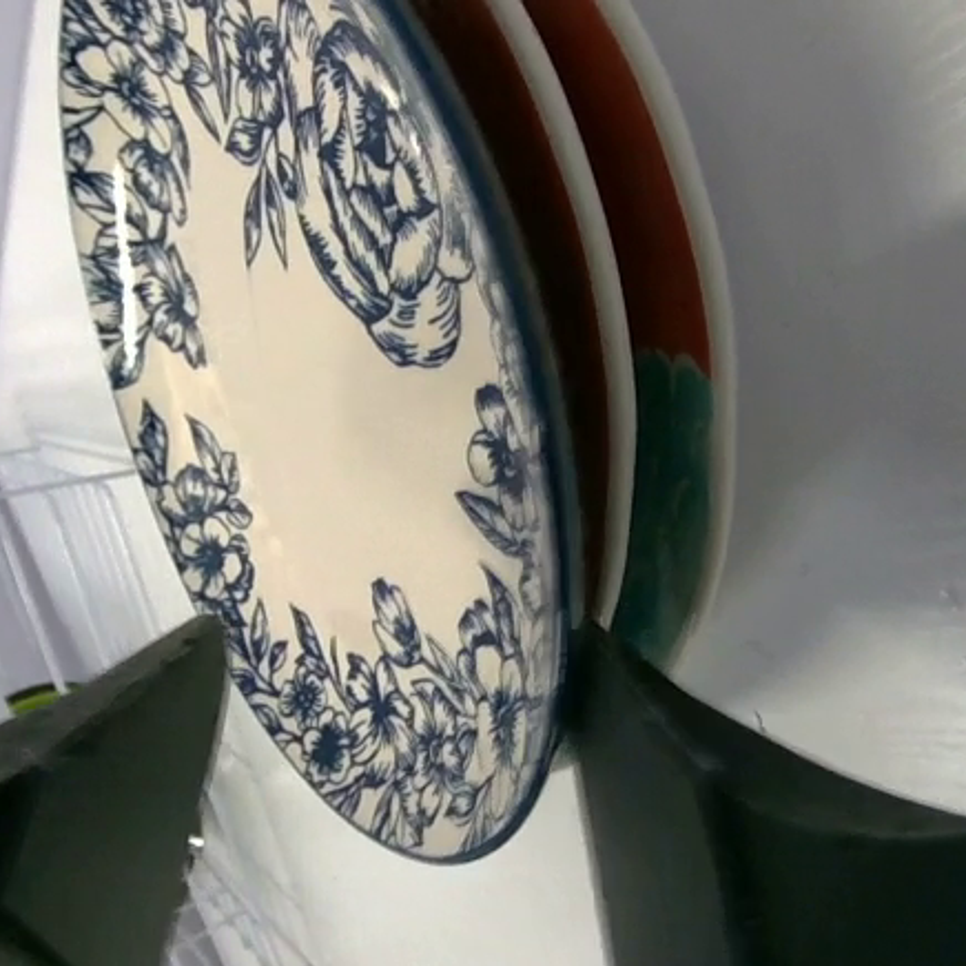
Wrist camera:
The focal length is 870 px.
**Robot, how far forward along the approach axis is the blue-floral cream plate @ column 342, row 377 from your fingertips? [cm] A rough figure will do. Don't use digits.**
eight centimetres

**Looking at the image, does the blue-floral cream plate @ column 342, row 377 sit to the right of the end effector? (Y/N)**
N

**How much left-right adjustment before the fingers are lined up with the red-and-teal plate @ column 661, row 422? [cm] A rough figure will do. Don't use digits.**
four centimetres to the right

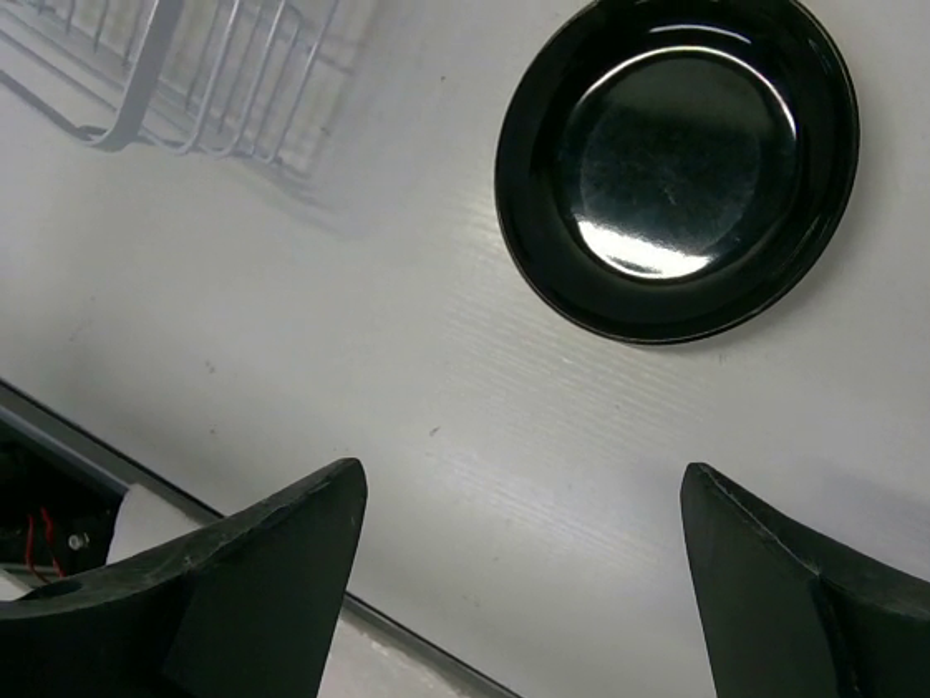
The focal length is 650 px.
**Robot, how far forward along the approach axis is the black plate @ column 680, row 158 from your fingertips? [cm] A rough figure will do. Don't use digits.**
eighteen centimetres

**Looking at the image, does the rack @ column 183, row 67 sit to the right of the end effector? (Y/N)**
N

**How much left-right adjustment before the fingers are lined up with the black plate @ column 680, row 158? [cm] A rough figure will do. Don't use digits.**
six centimetres to the right

